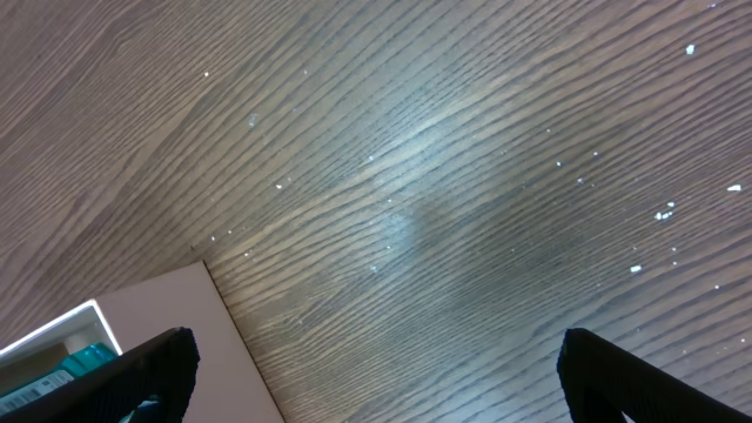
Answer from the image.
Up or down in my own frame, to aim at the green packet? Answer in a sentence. Nudge it down.
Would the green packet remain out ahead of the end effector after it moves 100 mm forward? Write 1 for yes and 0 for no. 1
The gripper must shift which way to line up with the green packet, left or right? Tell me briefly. Confirmed: left.
